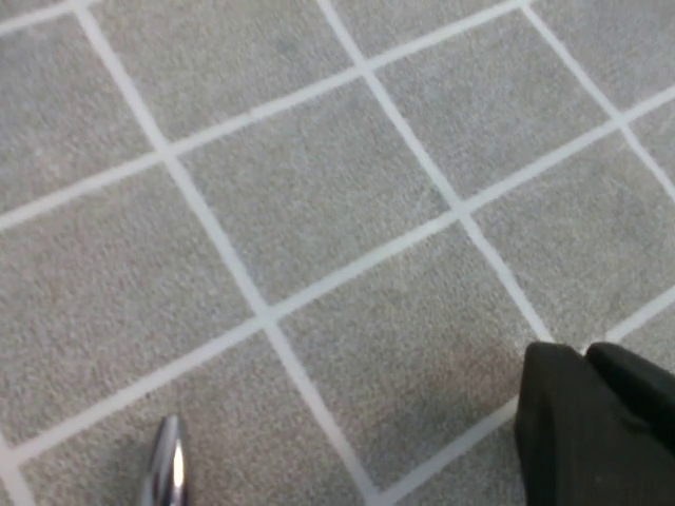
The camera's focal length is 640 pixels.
point (269, 163) camera distance - 0.129 m.
point (211, 120) z-depth - 0.130 m.
point (218, 70) camera range - 0.134 m.
estimated 3D distance, point (280, 251) to point (211, 120) - 0.031 m.
point (541, 230) depth estimate - 0.138 m.
measured depth of point (280, 251) - 0.123 m.
